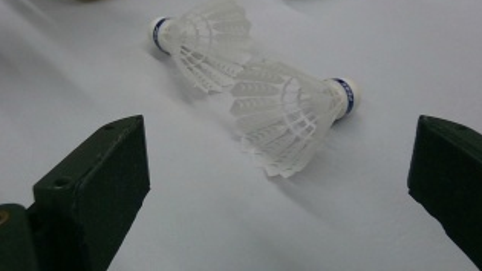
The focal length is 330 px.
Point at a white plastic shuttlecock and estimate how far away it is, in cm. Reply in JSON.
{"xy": [273, 115], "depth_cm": 19.1}
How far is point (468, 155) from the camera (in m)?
0.077
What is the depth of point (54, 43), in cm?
27.3
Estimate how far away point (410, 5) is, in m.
0.331
